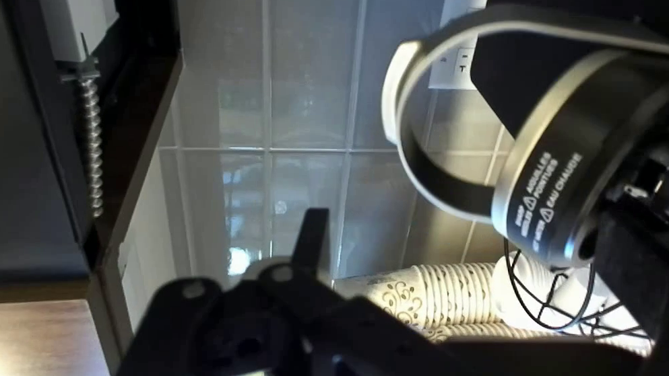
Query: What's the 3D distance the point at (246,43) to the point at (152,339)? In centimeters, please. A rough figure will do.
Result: 48
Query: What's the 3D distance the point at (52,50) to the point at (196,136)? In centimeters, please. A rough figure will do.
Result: 36
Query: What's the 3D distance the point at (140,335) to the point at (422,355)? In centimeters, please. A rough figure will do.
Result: 5
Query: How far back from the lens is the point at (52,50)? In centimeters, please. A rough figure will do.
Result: 24
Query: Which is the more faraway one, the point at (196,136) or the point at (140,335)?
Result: point at (196,136)
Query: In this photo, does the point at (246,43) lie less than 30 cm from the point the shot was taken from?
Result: no
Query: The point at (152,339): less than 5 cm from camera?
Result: no
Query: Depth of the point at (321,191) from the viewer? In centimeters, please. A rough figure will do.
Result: 67
